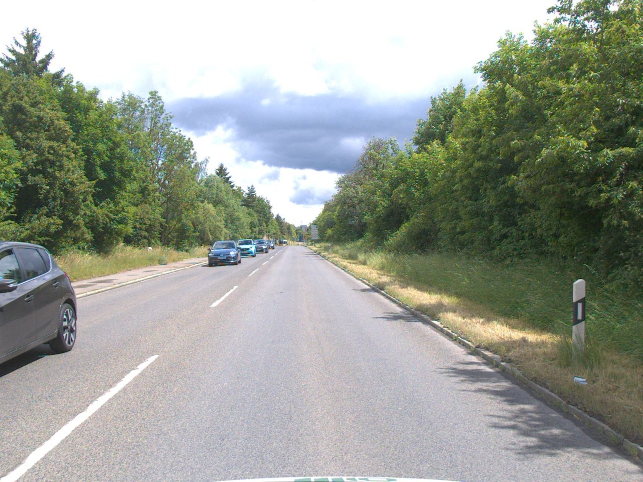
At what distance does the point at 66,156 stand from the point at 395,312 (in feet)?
73.6

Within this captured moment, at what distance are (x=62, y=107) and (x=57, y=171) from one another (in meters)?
8.61

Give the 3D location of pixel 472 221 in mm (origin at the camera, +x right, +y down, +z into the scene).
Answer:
(5395, -684, 23335)

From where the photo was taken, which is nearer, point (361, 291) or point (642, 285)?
point (642, 285)

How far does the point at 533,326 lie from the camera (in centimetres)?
1217

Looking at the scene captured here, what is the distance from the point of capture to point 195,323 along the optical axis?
38.3ft

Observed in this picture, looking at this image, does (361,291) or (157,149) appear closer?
(361,291)

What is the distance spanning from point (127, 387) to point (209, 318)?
5688mm

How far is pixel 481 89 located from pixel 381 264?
13.0 m

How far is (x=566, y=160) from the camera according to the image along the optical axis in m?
13.1

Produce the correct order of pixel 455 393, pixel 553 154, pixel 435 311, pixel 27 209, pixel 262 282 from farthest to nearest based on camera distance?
pixel 27 209 > pixel 262 282 > pixel 435 311 > pixel 553 154 > pixel 455 393

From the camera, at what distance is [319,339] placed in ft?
32.5

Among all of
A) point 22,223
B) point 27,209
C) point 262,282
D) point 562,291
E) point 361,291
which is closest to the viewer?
point 562,291

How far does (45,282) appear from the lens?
7740 millimetres

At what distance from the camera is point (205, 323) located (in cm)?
1164

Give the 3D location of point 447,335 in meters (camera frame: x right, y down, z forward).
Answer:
(2.05, 1.47, 10.58)

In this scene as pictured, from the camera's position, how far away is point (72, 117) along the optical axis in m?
38.0

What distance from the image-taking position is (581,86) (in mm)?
14264

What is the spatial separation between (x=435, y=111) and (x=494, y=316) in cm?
4022

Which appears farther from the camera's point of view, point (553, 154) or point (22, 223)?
point (22, 223)

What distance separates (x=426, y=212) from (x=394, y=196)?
10.3 m

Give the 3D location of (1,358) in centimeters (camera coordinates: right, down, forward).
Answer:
(-339, 118, 684)

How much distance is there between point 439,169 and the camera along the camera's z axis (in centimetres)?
3279
